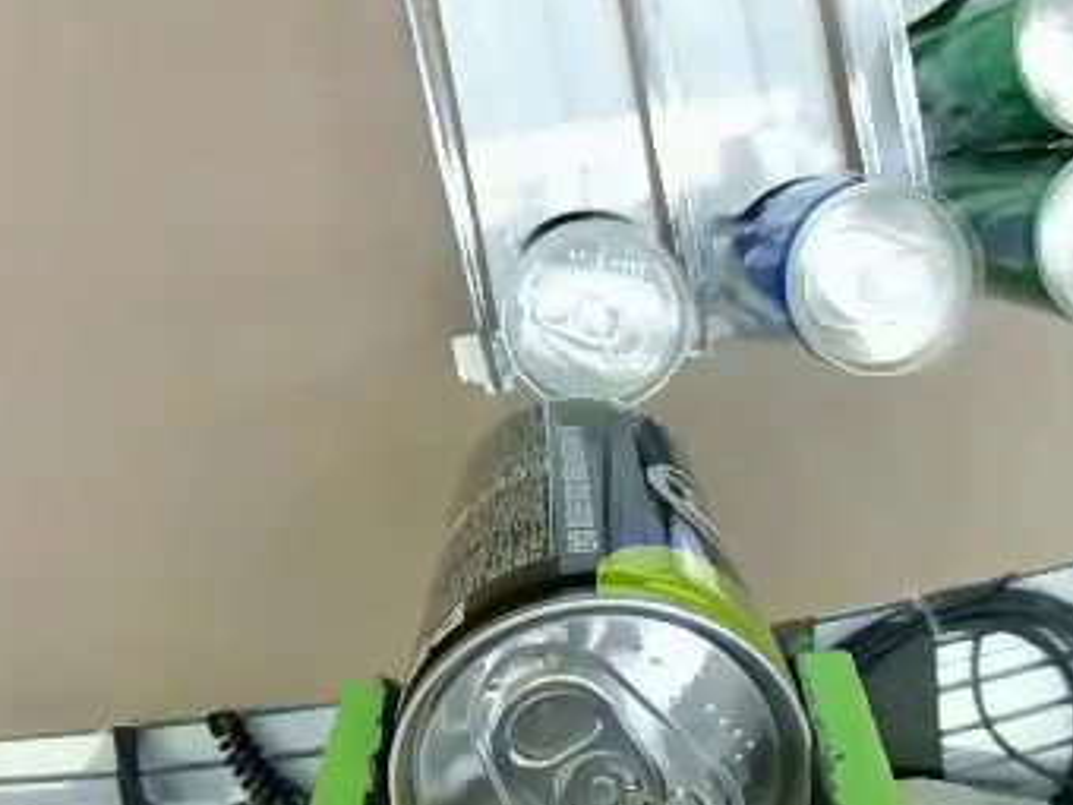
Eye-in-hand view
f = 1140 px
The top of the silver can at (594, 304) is 12.5 cm above the tabletop.
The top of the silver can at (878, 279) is 14.3 cm above the tabletop.
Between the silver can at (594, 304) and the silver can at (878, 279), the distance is 7.6 cm.
